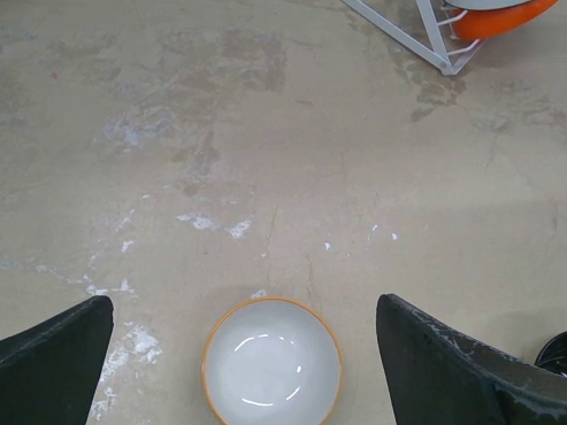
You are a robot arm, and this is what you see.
1. Which one's nearer, the point at (530, 355) or the point at (222, 347)? Return JSON.
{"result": "point at (222, 347)"}
2. What distance separates the point at (473, 168) from the pale bowl near (271, 371), in centimeters? A rough figure will do. Return JSON.
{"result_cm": 31}
3. From the camera, how far is the point at (177, 301), in centimeters? A rough figure will do. Return JSON.
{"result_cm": 40}
